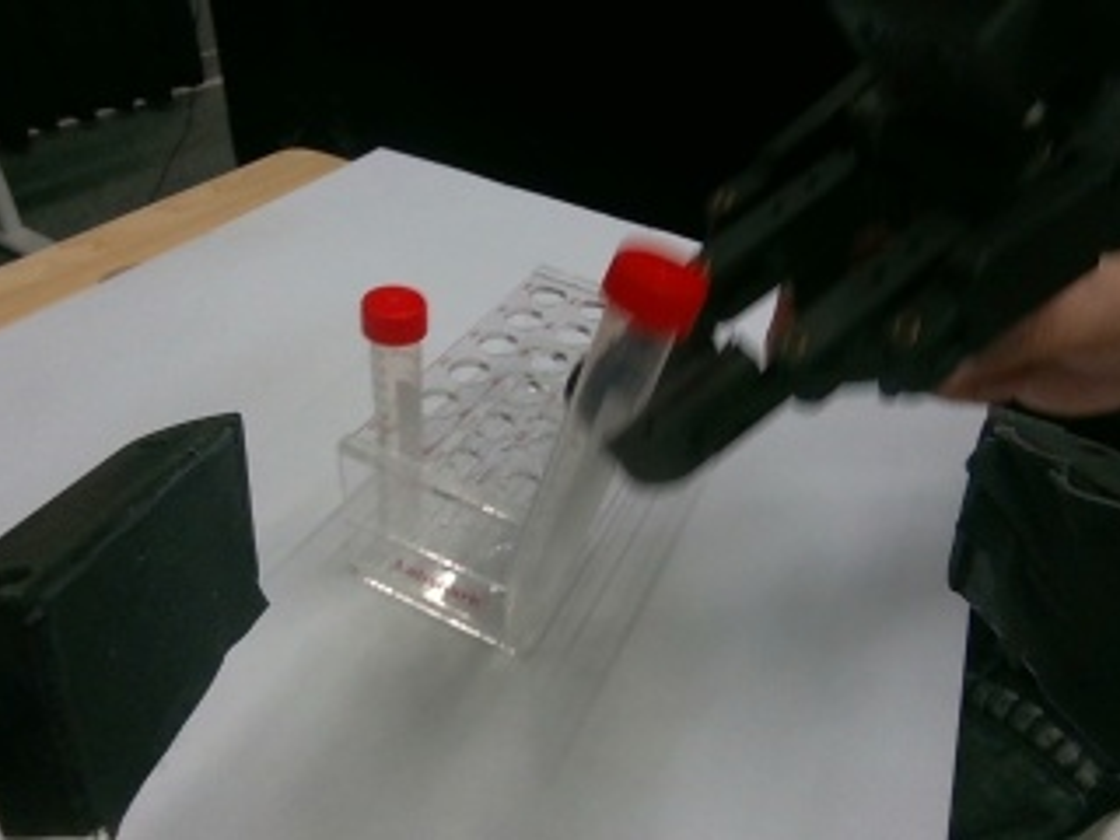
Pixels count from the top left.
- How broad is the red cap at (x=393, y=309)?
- 19 millimetres.
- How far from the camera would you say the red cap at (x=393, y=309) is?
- 235 millimetres.
